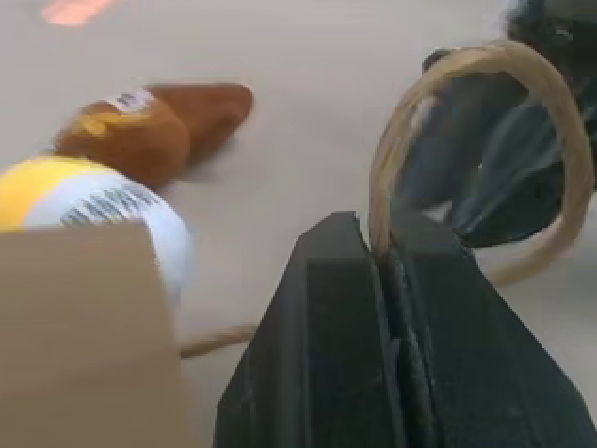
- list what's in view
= Dark gripper, looped rope, brown bottle-shaped item, white and yellow rounded item, tan cardboard-like piece, shiny black item, pale surface
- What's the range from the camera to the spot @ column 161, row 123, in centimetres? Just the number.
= 33.6
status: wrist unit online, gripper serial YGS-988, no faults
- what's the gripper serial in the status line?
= The gripper serial is YGS-988.
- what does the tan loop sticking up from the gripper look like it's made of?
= It looks like rope or twine.
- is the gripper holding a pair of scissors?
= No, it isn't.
